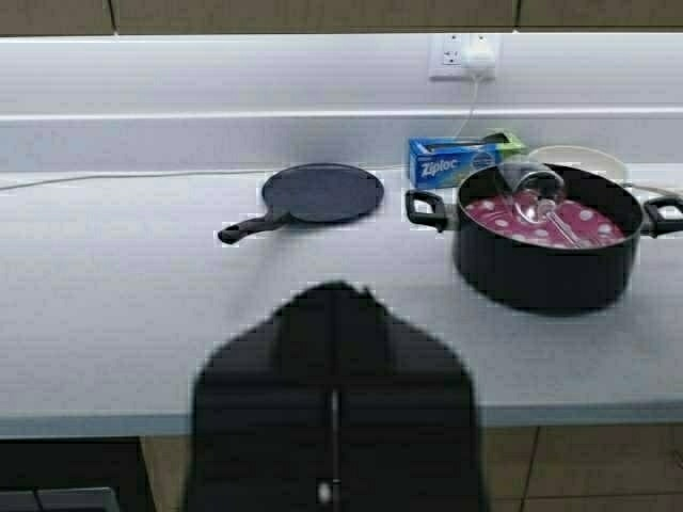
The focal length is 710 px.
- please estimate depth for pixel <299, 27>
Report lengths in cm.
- Close to 78.1 cm.
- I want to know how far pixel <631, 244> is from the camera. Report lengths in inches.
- Around 33.1 in.
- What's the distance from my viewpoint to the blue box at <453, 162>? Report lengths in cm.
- Close to 113.3 cm.
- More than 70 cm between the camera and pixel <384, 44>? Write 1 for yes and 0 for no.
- 1
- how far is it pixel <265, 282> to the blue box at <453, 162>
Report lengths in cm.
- About 39.3 cm.
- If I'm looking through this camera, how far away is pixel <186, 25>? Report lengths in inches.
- Approximately 30.7 in.
